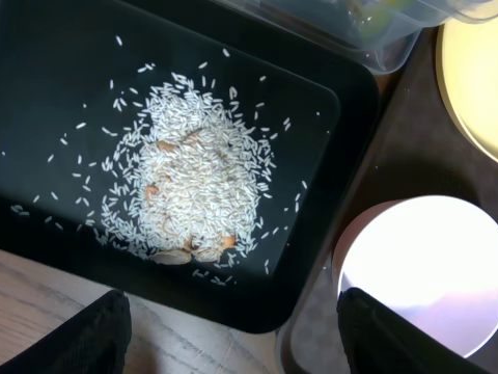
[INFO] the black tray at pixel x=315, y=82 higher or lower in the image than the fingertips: higher
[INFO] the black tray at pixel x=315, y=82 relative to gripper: 6 centimeters to the right / 3 centimeters up / 18 centimeters forward
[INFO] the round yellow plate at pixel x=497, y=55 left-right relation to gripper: right
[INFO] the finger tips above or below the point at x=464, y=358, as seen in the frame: above
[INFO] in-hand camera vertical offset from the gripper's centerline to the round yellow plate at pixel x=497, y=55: 5 centimeters up
